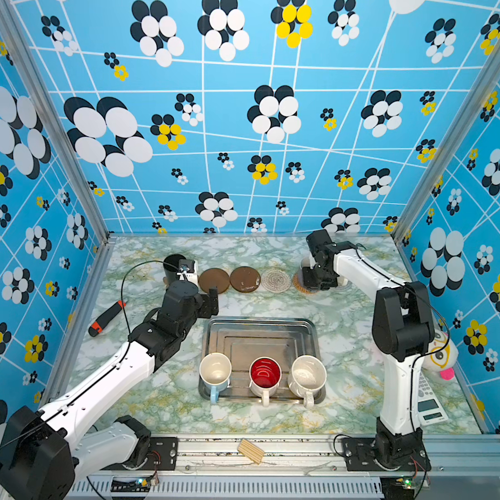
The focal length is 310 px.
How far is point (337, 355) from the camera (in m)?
0.92
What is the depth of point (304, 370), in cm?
86.7
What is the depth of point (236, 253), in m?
1.18
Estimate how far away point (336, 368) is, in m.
0.89
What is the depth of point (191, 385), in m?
0.86
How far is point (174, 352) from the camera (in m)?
0.60
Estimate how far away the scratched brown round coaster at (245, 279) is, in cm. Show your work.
Real span ≈ 10.7 cm
Edge pixels: (230, 279), (260, 279)
Apparent span = 260 - 230 = 30 px
Distance = focal length · real span / apparent span = 310 · 10.7 / 30 = 110.6 cm
